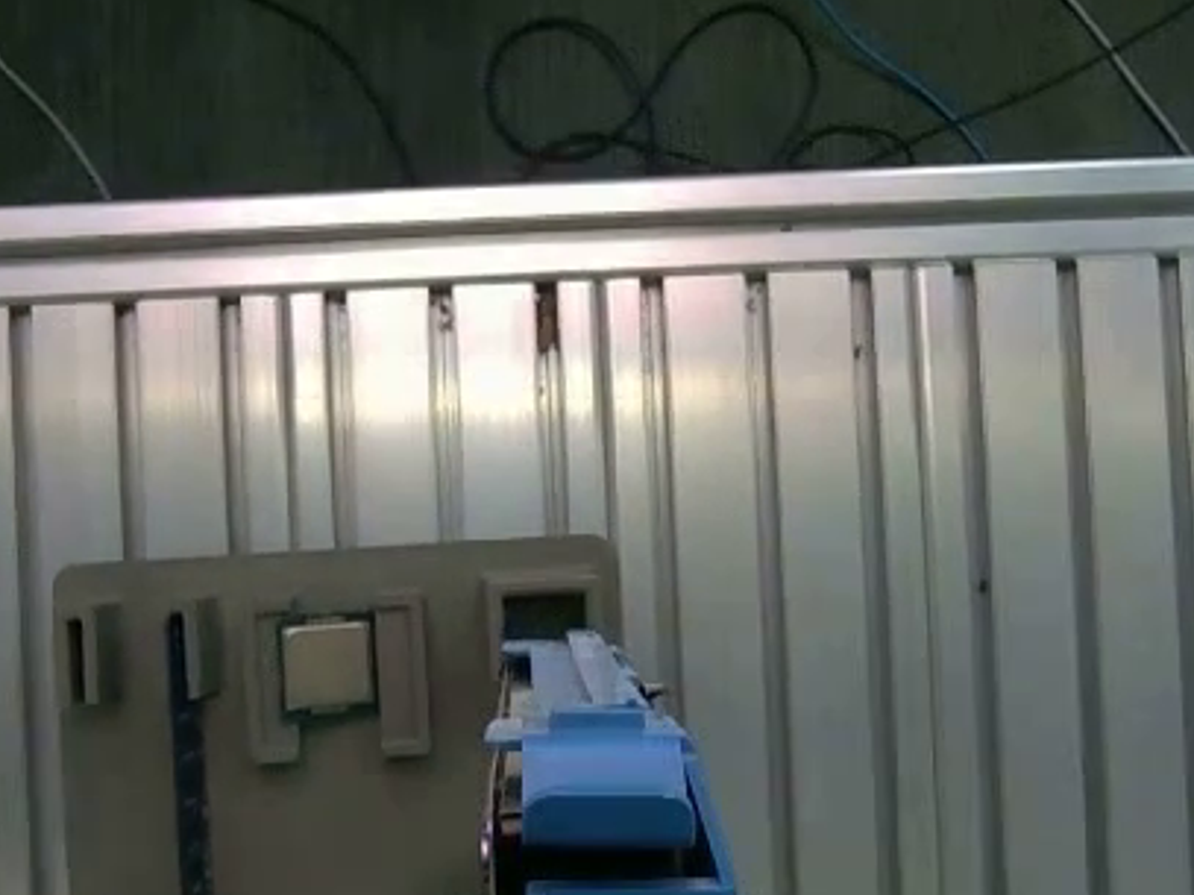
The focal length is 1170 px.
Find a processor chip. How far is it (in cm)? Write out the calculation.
Location: (321, 664)
Edge pixels: (325, 617), (329, 714)
Apparent size = sqrt((329 - 325)**2 + (714 - 617)**2) = 97 px
Physical size ~ 3.5 cm
Depth = focal length * physical size / apparent size = 1170 * 3.5 / 97 = 42.2 cm
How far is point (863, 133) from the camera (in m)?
1.29
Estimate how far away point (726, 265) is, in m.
0.44
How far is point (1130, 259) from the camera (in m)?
0.44
